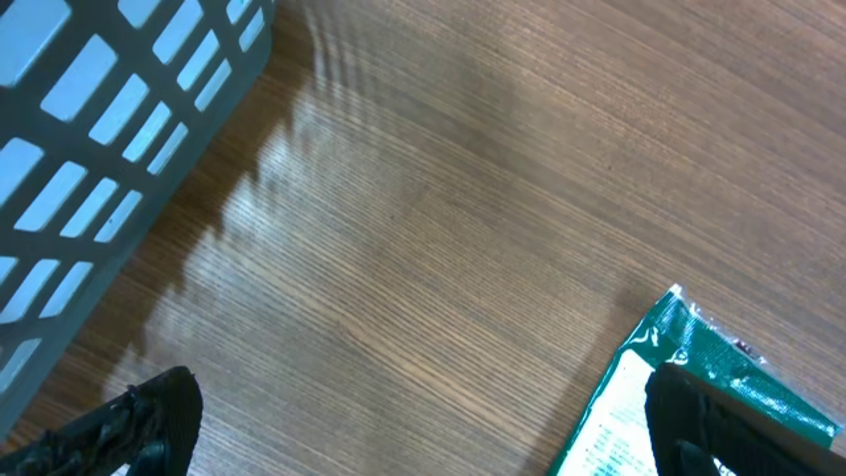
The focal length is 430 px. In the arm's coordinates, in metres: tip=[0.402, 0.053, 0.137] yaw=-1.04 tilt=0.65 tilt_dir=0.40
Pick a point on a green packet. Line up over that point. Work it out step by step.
Green packet: pixel (677, 337)
Going straight down, the gripper lands at: (395, 347)
Error right in the image ≈ 0.164 m
Error up in the image ≈ 0.006 m
Image right, in the arm's axes = (cos(yaw), sin(yaw)) = (cos(-1.04), sin(-1.04)) = (0.506, -0.862)
Image up, in the arm's axes = (-sin(yaw), cos(yaw)) = (0.862, 0.506)
Move = error right · image right + error up · image up = 0.164 · (0.506, -0.862) + 0.006 · (0.862, 0.506) = (0.088, -0.138) m
Target = tip + move = (0.402, 0.053) + (0.088, -0.138) = (0.490, -0.085) m
Length of the move = √(0.088² + (-0.138)²) = 0.164 m
Lined up before the move (within 0.02 m)? 0.164 ≥ 0.02, so no
